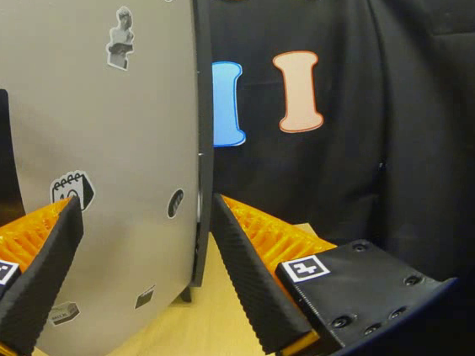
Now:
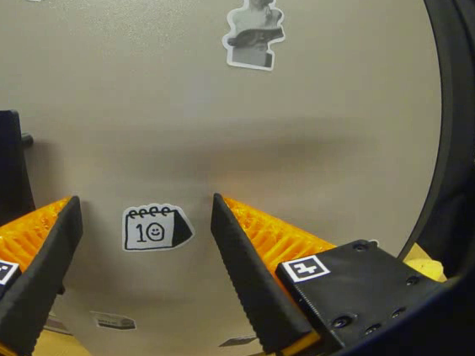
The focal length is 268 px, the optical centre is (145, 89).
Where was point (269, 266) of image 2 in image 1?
on the gripper
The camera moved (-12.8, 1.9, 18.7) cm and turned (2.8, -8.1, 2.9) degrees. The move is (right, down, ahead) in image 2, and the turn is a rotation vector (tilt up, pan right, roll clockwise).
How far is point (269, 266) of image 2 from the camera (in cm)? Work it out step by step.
Same point in image 1: it moves with the camera, so can't triangulate
Depth by eye: about 7.2 cm
